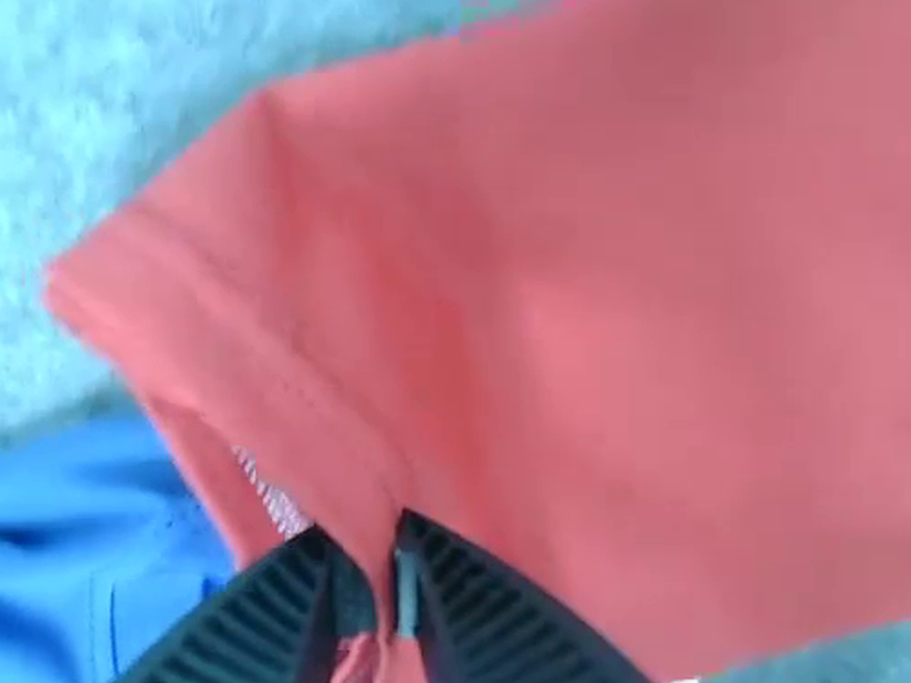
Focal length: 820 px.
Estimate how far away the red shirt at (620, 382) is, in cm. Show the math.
Physical size ≈ 13.7 cm
Opposite edges: (494, 26), (721, 668)
Size in pixels = √((721 - 494)² + (668 - 26)²) = 681 px
Distance from the camera = focal length · physical size / size in pixels = 820 · 13.7 / 681 = 16.5 cm
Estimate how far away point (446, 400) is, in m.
0.162
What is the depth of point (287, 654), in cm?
10.0
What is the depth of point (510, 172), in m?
0.153
